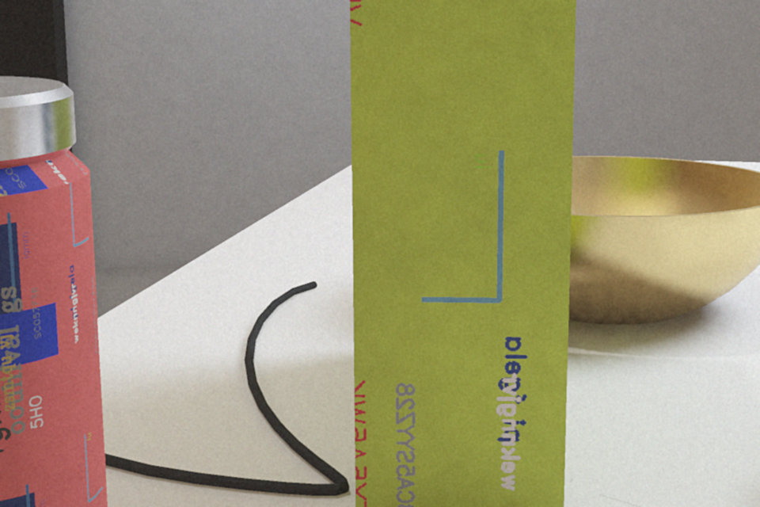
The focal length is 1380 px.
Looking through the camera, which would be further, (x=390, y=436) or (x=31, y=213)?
(x=390, y=436)

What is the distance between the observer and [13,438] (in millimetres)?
300

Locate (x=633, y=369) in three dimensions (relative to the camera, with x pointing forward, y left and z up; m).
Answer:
(0.576, -0.106, -0.048)

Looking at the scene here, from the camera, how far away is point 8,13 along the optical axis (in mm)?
3441

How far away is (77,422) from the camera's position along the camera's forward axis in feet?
1.031

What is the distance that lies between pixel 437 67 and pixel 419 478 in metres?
0.126

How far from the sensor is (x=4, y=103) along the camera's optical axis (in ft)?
0.952

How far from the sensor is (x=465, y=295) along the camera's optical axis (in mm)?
413

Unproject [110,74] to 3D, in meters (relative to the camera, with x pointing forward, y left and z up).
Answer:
(3.605, 0.704, 0.468)

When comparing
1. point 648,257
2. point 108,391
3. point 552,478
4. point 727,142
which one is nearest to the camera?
point 552,478

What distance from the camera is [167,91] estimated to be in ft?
11.932

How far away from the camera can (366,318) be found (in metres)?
0.417

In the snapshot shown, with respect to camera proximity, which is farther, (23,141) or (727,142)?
(727,142)

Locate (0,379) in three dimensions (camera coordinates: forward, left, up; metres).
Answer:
(0.296, 0.081, -0.027)

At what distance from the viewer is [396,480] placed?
0.427 meters

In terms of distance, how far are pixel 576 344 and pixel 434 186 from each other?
22.6 cm

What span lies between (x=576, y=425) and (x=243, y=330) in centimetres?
18.8

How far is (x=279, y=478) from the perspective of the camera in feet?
1.516

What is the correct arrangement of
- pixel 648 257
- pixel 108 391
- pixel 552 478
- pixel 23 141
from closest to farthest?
1. pixel 23 141
2. pixel 552 478
3. pixel 108 391
4. pixel 648 257

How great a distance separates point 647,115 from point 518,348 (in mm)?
3526

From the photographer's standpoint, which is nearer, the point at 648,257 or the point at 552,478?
the point at 552,478

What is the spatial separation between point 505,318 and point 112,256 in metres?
3.383
